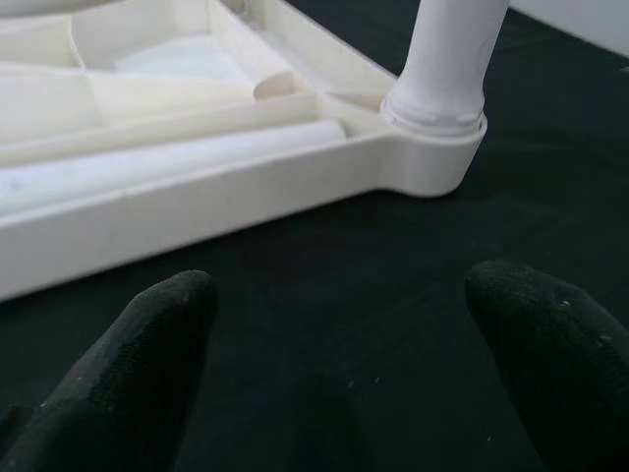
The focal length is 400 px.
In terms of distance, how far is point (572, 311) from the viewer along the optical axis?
0.233ft

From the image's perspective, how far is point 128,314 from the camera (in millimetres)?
73

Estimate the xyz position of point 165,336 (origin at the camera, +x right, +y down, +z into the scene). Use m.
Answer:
(-0.028, 0.019, 0.073)

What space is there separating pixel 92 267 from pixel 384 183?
14.0 cm

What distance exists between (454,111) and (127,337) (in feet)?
0.55

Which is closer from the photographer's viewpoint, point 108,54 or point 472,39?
point 472,39

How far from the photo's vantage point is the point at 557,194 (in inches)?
9.17

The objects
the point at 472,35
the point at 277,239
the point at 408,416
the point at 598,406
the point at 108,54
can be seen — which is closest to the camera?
the point at 598,406

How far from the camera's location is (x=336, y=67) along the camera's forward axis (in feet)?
0.97

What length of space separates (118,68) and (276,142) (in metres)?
0.18

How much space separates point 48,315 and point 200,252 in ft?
0.21

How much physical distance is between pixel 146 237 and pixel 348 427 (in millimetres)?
107

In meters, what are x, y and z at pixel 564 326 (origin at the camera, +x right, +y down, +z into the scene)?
(0.042, 0.016, 0.070)

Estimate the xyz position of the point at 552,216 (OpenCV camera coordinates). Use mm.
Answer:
(126, -9, 219)

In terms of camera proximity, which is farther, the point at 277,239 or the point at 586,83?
the point at 586,83

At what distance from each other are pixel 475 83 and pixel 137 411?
0.18 m

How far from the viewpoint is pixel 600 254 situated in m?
0.20

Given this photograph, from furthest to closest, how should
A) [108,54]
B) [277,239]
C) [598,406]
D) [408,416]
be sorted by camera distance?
1. [108,54]
2. [277,239]
3. [408,416]
4. [598,406]

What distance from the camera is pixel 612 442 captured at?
0.197ft

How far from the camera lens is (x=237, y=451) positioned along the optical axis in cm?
13.1

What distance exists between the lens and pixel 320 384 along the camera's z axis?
14.8 centimetres

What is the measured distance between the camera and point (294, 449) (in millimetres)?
132
